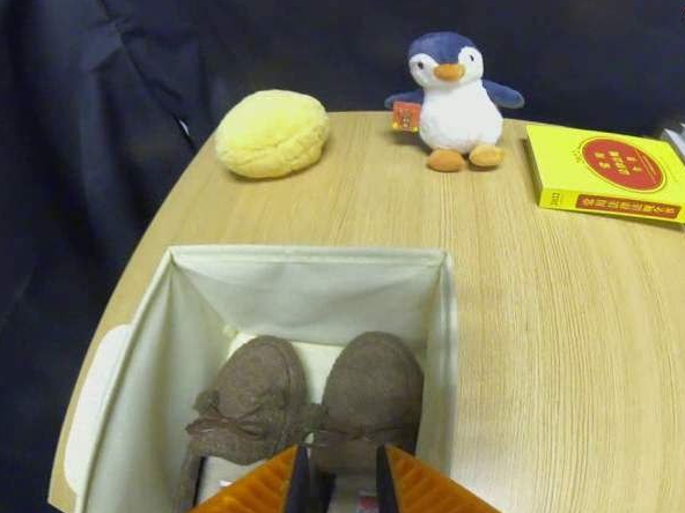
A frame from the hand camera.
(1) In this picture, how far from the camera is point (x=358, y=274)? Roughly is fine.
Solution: It's 23 cm away.
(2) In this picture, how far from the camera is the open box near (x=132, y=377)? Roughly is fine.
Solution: It's 19 cm away.
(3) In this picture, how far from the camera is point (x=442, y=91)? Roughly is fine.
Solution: It's 46 cm away.
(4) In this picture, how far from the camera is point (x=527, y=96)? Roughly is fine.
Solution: It's 61 cm away.
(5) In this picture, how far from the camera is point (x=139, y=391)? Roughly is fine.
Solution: It's 20 cm away.
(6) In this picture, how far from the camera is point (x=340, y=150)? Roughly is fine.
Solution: It's 58 cm away.
